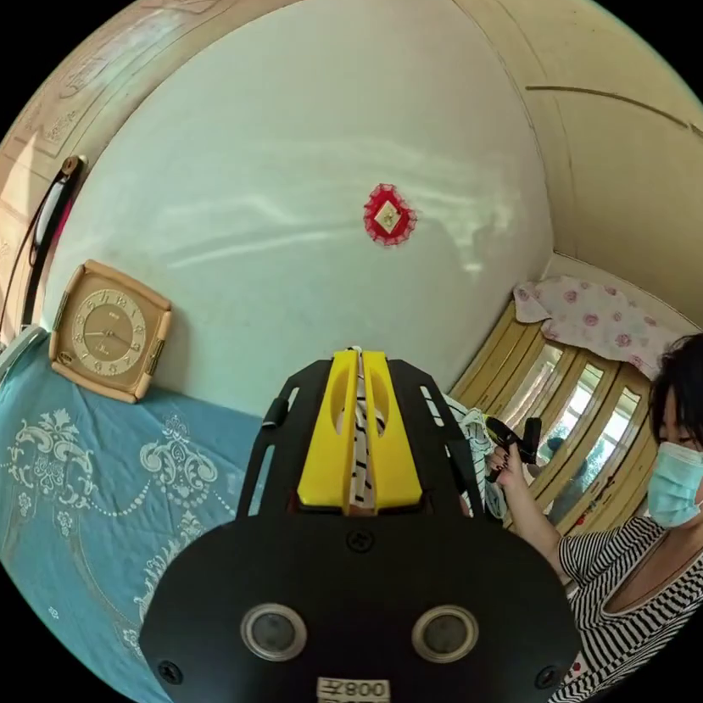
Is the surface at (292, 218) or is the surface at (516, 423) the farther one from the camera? surface at (516, 423)
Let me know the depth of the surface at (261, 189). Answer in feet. 3.3
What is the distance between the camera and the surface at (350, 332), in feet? 5.6
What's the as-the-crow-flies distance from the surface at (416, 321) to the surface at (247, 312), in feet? 4.5
